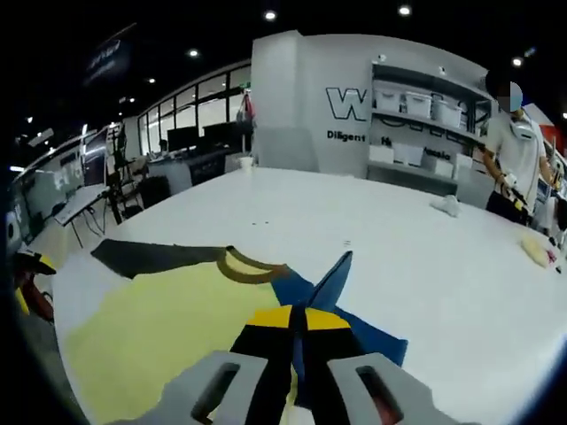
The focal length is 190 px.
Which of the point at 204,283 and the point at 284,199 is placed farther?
the point at 284,199

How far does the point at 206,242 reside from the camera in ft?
1.274

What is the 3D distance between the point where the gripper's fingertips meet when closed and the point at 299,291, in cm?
14.9

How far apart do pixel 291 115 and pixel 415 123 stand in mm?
1625

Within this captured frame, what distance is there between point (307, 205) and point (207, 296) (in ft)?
1.301

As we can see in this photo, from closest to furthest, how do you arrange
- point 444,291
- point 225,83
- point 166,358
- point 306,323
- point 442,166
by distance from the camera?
point 306,323 → point 166,358 → point 444,291 → point 442,166 → point 225,83

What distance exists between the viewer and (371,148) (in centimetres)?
170.9

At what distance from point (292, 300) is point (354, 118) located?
2492 mm

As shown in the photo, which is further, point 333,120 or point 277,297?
point 333,120

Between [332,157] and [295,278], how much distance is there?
2.423 metres

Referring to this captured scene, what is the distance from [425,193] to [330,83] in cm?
212.1

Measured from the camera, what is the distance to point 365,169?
2336 millimetres

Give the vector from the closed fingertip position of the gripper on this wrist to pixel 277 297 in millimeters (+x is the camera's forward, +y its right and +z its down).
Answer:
(133, -35, 56)

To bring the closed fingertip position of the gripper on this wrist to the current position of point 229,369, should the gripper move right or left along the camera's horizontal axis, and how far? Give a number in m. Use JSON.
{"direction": "left", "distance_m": 0.034}

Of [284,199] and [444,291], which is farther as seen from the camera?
[284,199]

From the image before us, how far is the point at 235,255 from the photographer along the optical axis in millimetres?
347

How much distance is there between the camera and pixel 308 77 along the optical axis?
201.9 centimetres

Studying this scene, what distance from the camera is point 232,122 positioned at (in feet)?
9.248

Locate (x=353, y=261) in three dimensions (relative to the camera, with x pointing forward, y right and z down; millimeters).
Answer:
(338, 111, 75)

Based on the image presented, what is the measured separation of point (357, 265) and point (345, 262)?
0.183 metres

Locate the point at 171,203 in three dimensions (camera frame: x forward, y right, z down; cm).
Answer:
(60.2, -46.5, -7.1)

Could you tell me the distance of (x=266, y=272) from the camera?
0.307m

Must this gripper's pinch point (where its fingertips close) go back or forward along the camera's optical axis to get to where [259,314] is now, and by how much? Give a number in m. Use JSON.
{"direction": "back", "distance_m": 0.034}

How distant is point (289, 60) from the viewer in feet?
5.927

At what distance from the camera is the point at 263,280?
0.952ft

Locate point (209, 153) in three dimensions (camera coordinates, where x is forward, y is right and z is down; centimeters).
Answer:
(209.0, -106.5, -86.3)

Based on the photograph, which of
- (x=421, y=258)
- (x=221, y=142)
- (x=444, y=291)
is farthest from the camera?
(x=221, y=142)
